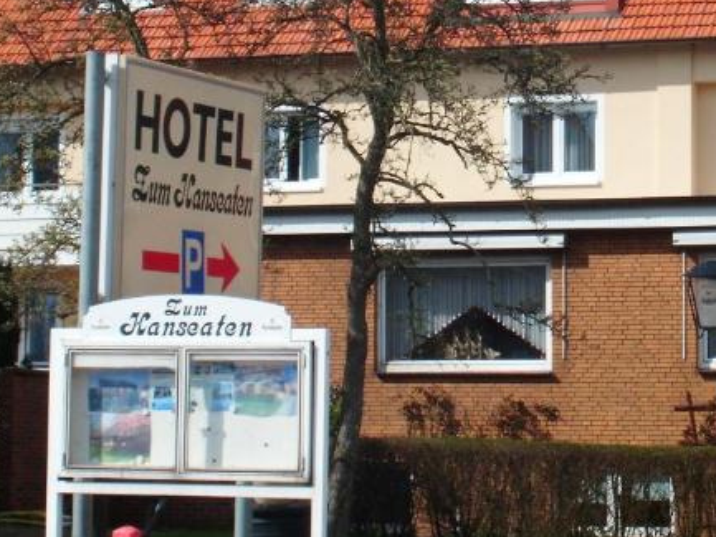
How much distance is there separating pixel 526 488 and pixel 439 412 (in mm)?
3860

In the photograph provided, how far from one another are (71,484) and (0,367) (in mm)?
21022

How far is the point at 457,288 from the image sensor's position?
3142 centimetres

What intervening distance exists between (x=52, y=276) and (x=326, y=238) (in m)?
6.25

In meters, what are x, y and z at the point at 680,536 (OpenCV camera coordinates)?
(3.71, 3.08, 26.64)

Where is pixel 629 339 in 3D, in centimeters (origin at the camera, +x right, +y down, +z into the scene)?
(351, 92, 2997)

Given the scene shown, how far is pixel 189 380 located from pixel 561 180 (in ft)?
68.0

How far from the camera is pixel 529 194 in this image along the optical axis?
90.6ft

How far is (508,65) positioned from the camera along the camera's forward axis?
24.4 metres

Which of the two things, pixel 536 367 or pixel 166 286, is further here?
pixel 536 367

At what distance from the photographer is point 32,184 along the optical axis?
2751 cm

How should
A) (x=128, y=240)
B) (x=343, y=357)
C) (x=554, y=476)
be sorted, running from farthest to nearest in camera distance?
1. (x=343, y=357)
2. (x=554, y=476)
3. (x=128, y=240)

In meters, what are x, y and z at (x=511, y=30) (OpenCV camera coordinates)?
(1.65, -2.56, 24.81)

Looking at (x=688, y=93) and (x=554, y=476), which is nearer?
(x=554, y=476)

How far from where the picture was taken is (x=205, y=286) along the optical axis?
1491 cm

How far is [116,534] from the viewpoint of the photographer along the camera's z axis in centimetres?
1301

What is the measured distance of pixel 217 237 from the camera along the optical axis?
1494 centimetres

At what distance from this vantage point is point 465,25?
2440 centimetres

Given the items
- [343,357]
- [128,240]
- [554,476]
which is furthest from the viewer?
[343,357]

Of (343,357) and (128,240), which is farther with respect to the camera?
(343,357)

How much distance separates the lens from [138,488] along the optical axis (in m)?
13.4

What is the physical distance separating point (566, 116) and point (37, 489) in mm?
8408

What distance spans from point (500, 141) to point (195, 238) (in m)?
19.3
